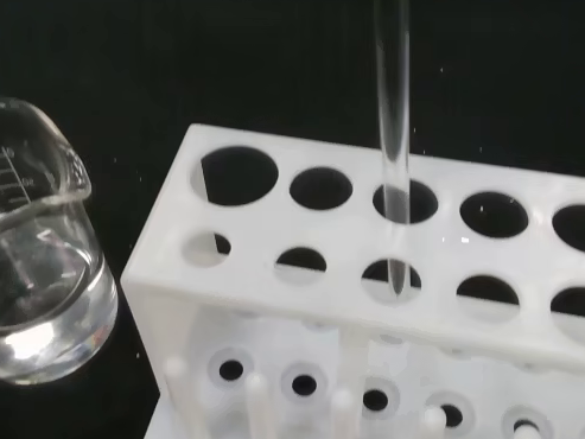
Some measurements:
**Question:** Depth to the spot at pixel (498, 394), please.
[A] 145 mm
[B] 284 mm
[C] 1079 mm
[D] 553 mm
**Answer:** B

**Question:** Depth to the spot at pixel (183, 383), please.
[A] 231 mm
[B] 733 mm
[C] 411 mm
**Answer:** A

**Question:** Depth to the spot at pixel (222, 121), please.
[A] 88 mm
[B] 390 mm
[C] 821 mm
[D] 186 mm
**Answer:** B

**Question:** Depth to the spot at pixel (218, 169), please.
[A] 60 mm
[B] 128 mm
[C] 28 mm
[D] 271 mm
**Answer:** D

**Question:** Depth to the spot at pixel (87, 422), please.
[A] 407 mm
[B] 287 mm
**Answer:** B

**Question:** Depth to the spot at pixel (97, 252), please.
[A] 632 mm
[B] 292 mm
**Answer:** B

